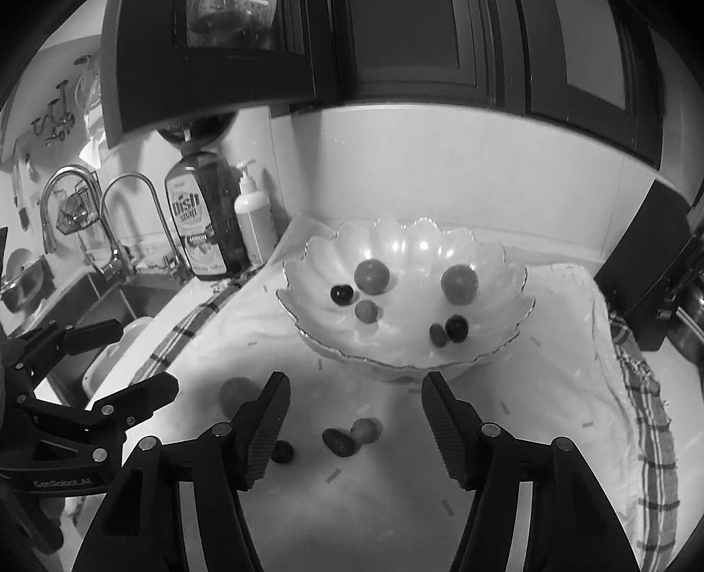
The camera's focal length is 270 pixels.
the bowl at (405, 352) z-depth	27.7 cm
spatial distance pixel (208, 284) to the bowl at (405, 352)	36.6 cm
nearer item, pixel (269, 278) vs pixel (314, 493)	pixel (314, 493)
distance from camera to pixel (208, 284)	43.7 cm
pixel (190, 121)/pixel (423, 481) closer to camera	pixel (423, 481)
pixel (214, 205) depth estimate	35.9 cm
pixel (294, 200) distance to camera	43.6 cm
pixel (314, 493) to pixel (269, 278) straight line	32.5 cm
